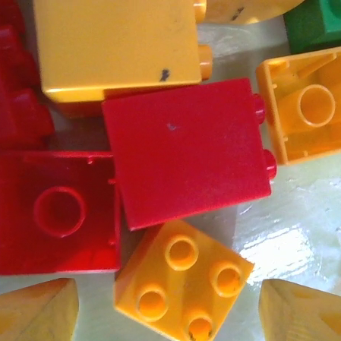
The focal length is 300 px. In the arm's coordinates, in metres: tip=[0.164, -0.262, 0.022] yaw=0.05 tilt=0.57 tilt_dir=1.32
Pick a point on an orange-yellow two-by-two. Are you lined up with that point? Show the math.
Orange-yellow two-by-two: pixel (180, 285)
Going straight down, the gripper lands at: (168, 275)
Error right in the image ≈ 0.001 m
Error up in the image ≈ 0.000 m
Image right, in the arm's axes = (cos(yaw), sin(yaw)) = (cos(0.05), sin(0.05)) = (0.999, 0.050)
Image up, in the arm's axes = (-sin(yaw), cos(yaw)) = (-0.050, 0.999)
Move = error right × image right + error up × image up = 0.001 × (0.999, 0.050) + 0.000 × (-0.050, 0.999) = (0.001, 0.000) m
Goal = tip + move = (0.164, -0.262) + (0.001, 0.000) = (0.165, -0.262) m
Distance to move = √(0.001² + 0.000²) = 0.001 m
Lined up (within 0.02 m)? 0.001 < 0.02, so yes
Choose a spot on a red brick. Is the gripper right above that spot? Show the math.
Red brick: pixel (55, 213)
Going straight down, the gripper lands at: (168, 275)
Error right in the image ≈ -0.033 m
Error up in the image ≈ 0.021 m
Image right, in the arm's axes = (cos(yaw), sin(yaw)) = (cos(0.05), sin(0.05)) = (0.999, 0.050)
Image up, in the arm's axes = (-sin(yaw), cos(yaw)) = (-0.050, 0.999)
Move = error right × image right + error up × image up = -0.033 × (0.999, 0.050) + 0.021 × (-0.050, 0.999) = (-0.034, 0.019) m
Goal = tip + move = (0.164, -0.262) + (-0.034, 0.019) = (0.130, -0.243) m
Distance to move = √((-0.034)² + 0.019²) = 0.039 m
Lined up (within 0.02 m)? 0.039 ≥ 0.02, so no
